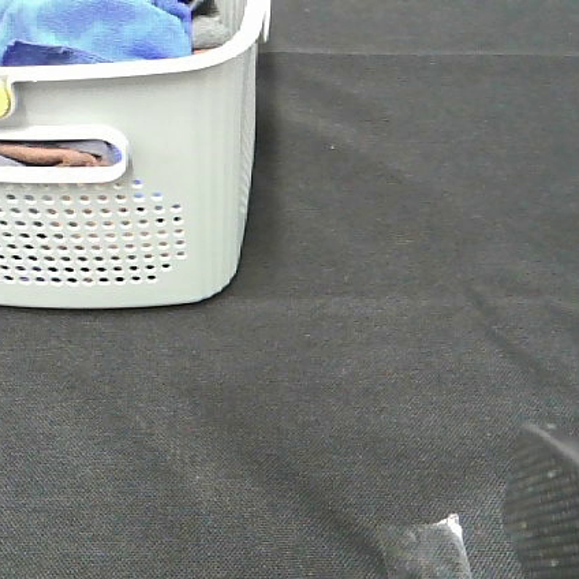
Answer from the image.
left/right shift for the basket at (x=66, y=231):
left by 3.9 inches
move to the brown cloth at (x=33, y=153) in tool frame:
left by 4.7 inches, up by 0.4 inches, forward by 12.0 inches
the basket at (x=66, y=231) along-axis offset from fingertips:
11.3 inches
